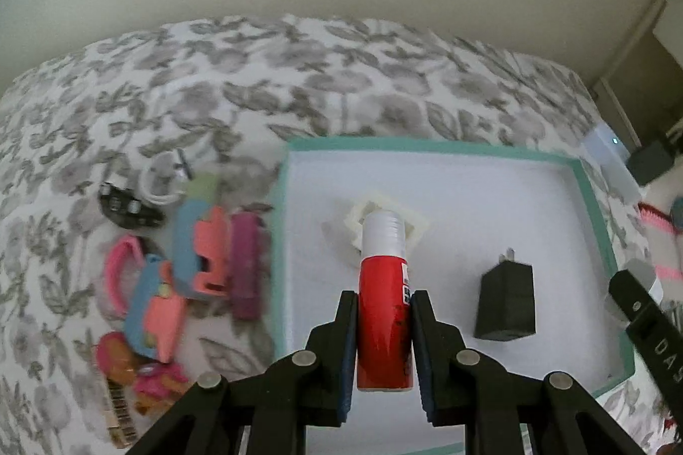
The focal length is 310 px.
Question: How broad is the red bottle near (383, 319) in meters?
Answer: 0.018

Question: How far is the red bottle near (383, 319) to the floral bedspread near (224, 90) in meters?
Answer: 0.292

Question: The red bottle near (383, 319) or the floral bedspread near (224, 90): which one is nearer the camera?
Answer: red bottle

